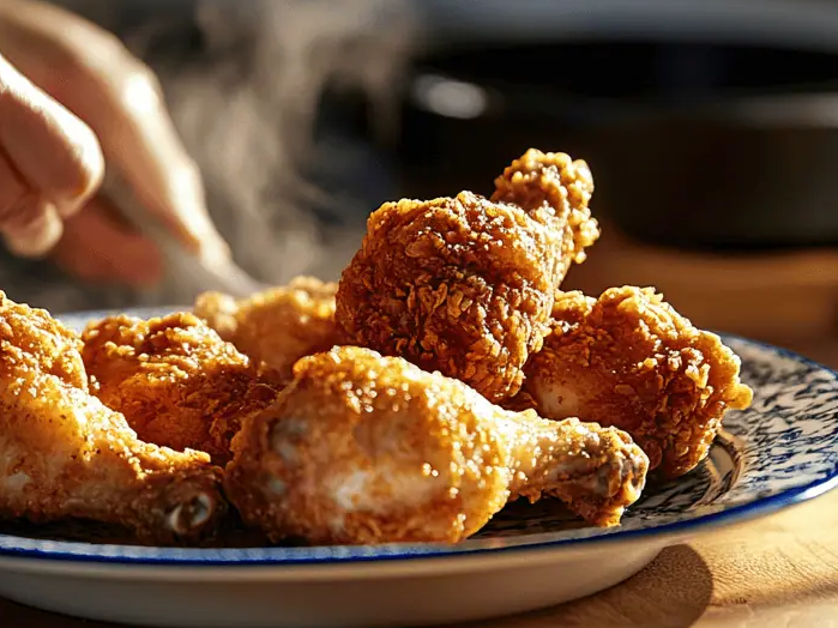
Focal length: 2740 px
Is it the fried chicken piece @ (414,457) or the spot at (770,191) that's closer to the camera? the fried chicken piece @ (414,457)
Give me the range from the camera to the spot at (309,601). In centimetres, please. 77.1 centimetres
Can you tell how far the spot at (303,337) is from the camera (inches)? 35.3 inches
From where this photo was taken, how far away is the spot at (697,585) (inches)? 32.8 inches
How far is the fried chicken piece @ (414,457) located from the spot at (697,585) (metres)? 0.127 metres
